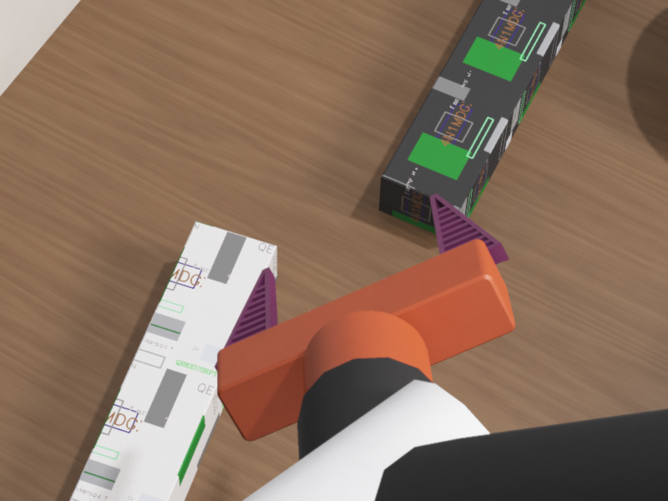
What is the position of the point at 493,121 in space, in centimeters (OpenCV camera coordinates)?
(8.7, -7.1, 114.2)

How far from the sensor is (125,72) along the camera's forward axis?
119.9cm

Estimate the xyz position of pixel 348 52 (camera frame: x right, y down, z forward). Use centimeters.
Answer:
(0.9, -11.5, 120.9)

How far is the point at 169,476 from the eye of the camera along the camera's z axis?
1.03m

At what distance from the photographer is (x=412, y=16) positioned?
1223mm

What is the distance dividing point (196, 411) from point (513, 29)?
0.30 m

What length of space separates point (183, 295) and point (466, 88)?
8.00 inches

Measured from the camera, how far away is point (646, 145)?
3.866 ft

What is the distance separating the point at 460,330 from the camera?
83.1 cm

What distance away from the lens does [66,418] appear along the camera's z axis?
1.08 metres

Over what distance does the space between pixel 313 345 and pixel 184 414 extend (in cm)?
23.9

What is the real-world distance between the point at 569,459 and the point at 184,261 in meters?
0.47

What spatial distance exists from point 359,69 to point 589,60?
0.13 m

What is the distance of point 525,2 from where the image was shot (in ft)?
3.89

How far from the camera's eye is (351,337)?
0.81 m

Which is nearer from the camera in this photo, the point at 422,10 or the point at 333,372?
the point at 333,372

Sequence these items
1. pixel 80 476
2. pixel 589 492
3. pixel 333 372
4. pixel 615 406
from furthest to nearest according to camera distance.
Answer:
pixel 615 406 > pixel 80 476 > pixel 333 372 > pixel 589 492

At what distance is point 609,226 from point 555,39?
115mm

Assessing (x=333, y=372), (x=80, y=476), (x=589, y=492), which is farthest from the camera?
(x=80, y=476)

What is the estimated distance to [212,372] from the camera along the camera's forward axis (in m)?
1.06

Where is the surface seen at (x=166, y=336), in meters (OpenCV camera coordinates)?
(-0.086, 0.044, 1.068)

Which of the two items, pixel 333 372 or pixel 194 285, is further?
pixel 194 285

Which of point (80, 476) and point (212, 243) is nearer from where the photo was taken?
point (80, 476)
